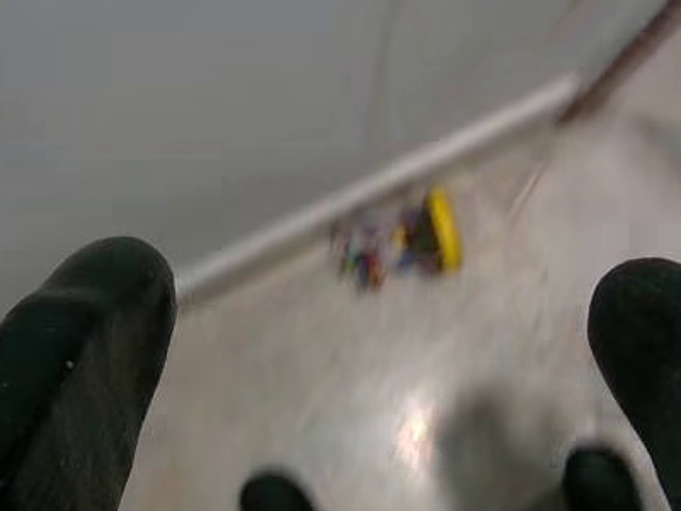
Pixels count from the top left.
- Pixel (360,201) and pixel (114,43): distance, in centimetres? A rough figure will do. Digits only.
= 42
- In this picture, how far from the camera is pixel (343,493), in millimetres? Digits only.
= 681
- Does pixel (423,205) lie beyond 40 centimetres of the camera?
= yes
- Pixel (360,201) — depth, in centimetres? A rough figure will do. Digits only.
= 68
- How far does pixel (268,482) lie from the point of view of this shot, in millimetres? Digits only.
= 665
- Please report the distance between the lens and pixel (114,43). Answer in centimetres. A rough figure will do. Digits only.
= 27
